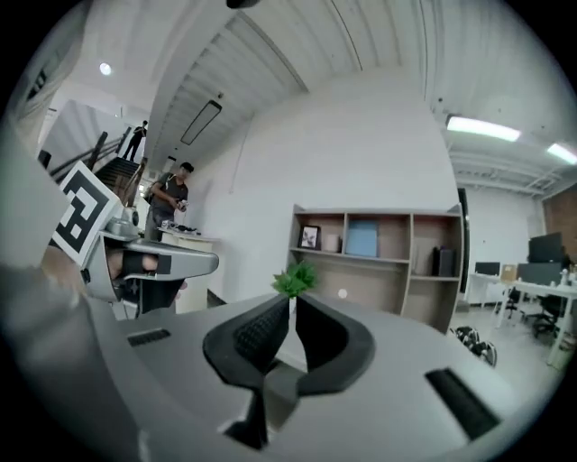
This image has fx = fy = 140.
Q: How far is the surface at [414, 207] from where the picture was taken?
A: Approx. 23.0 inches.
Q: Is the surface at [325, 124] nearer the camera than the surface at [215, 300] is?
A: Yes.
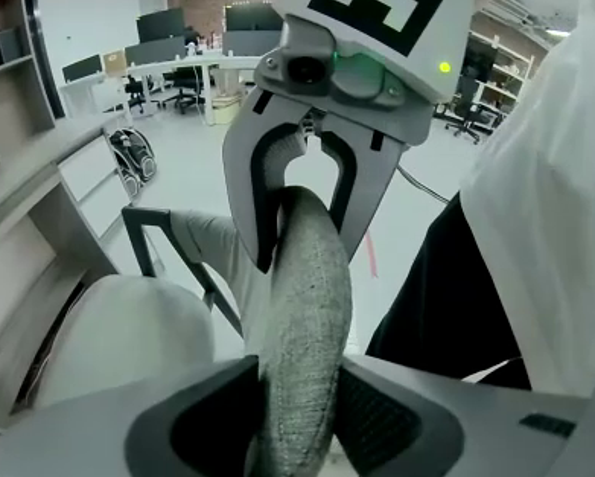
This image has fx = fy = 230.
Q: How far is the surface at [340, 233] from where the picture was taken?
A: Approx. 5.3 inches.
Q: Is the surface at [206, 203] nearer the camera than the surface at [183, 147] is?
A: Yes.
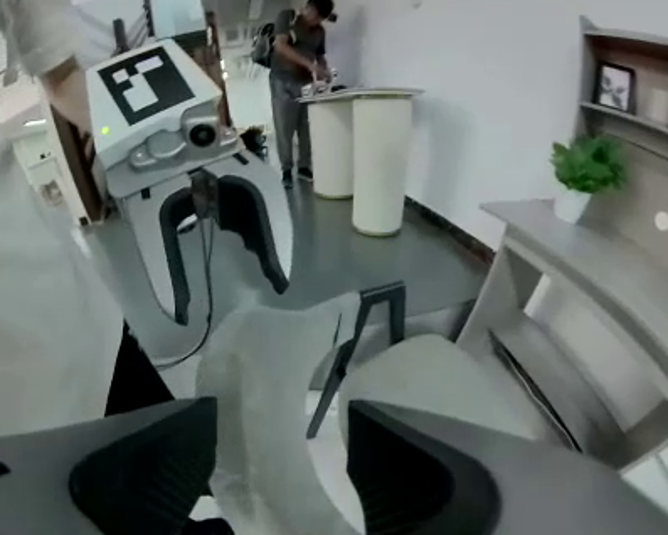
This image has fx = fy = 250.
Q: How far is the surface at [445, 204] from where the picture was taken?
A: Approx. 57.5 inches.
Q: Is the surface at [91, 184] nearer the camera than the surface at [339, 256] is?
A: No.
